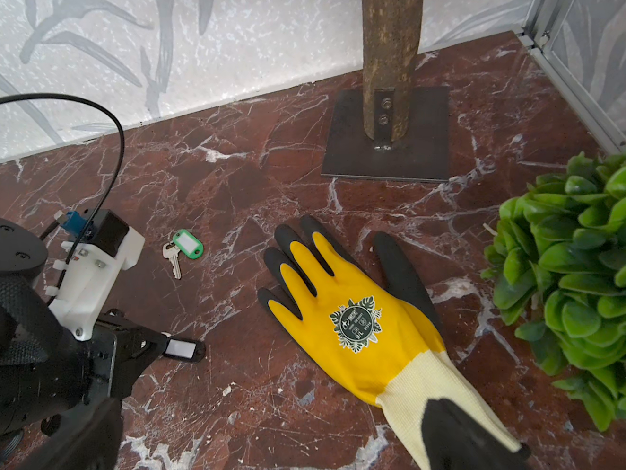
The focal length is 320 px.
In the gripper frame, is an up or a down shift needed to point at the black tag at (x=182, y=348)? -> down
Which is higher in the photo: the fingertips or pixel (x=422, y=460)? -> the fingertips
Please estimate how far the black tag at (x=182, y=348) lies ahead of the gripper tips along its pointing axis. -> approximately 176 mm
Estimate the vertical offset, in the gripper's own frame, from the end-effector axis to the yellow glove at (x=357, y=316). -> 103 mm down
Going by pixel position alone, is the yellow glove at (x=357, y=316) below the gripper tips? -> no
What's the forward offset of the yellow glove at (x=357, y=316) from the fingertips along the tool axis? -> approximately 158 mm
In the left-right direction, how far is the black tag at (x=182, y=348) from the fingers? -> 91 mm left
